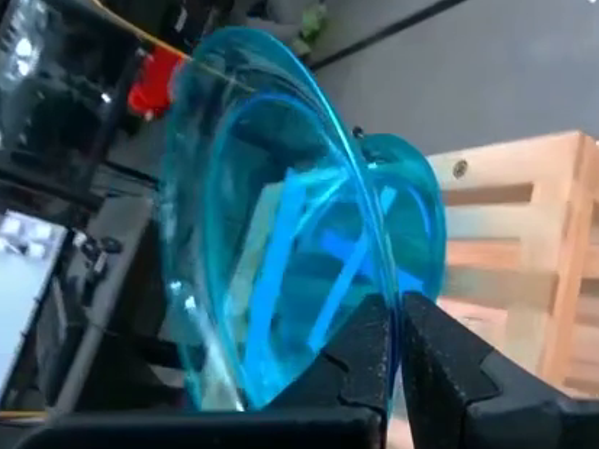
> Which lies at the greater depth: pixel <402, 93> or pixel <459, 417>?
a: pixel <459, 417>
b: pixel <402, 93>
b
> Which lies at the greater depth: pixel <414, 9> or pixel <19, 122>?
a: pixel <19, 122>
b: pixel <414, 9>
a
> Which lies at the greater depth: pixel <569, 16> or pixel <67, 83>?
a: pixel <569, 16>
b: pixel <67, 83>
b
